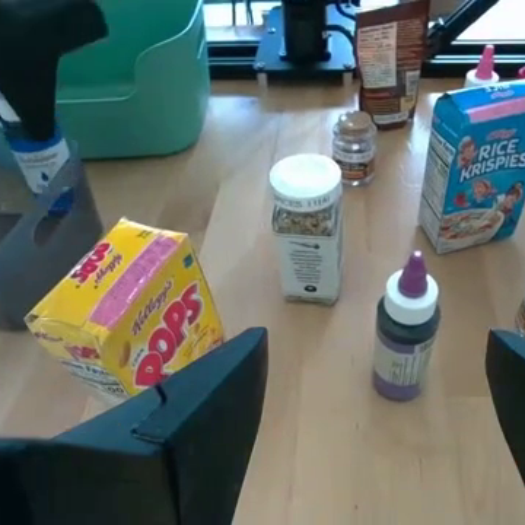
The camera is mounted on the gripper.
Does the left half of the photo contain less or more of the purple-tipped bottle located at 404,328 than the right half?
Less
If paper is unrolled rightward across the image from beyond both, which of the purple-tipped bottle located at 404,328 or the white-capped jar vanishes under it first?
The white-capped jar
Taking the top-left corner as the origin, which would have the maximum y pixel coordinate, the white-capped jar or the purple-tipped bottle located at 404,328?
The purple-tipped bottle
